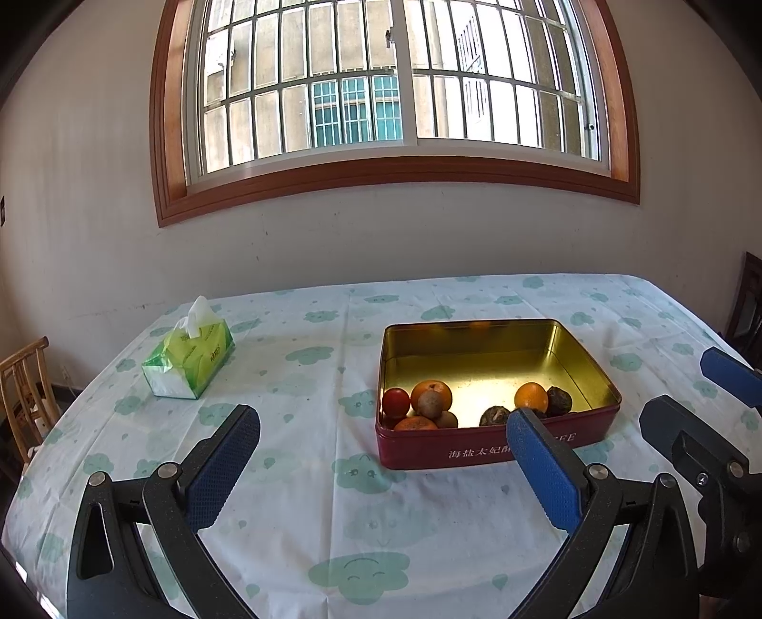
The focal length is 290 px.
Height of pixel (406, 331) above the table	4.1 centimetres
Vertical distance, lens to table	22.4 centimetres
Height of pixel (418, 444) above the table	3.6 centimetres
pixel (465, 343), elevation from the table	1.8 centimetres
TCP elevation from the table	13.4 centimetres
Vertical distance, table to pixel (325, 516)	0.0 centimetres
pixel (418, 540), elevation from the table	0.0 centimetres
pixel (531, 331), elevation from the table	3.3 centimetres
